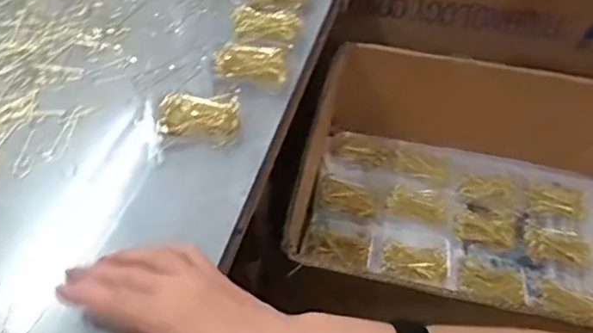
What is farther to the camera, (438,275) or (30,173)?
(438,275)

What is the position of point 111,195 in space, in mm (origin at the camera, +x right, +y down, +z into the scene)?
(-152, 24, 484)

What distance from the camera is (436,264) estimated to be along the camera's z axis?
0.723 metres

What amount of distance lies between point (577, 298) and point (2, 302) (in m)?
0.597

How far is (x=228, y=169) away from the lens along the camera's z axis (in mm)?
512

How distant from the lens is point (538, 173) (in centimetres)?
84.2

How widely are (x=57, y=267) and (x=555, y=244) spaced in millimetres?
591

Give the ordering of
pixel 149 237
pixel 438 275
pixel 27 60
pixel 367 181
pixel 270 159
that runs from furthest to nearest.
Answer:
pixel 367 181
pixel 438 275
pixel 27 60
pixel 270 159
pixel 149 237

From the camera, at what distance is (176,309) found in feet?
1.185

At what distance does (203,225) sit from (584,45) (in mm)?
631

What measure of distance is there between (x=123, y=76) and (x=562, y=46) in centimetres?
60.1

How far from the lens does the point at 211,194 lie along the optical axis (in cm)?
49.8

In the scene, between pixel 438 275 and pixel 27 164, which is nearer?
pixel 27 164

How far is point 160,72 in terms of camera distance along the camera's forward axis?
59.0 cm

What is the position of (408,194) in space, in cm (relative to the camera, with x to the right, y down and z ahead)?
(14.3, 3.5, 79.6)

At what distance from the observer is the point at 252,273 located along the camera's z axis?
57.2 centimetres

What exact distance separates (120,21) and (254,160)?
9.85 inches

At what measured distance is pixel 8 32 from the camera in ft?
1.994

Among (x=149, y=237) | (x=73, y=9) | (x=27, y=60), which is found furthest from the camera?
(x=73, y=9)

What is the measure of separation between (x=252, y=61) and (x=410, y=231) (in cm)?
31.8

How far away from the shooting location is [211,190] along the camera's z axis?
0.501 m

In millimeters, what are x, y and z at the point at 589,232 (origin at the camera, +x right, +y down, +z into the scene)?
(364, 83, 788)

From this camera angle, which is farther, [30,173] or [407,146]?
[407,146]
